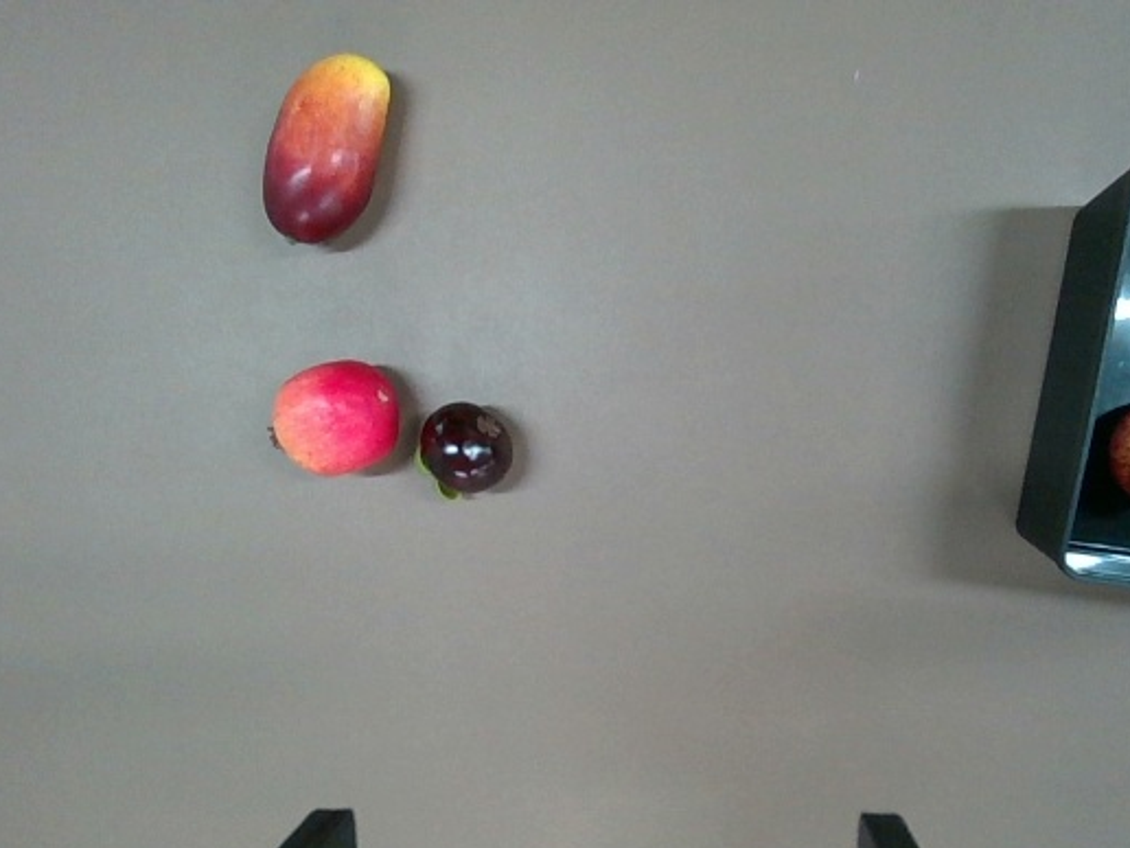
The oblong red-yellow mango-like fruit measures 0.063m across.
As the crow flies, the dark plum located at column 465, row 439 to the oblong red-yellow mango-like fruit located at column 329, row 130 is 0.207m.
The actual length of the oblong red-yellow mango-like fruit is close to 0.117m.
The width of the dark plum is 0.059m.
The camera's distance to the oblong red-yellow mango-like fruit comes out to 0.522m.
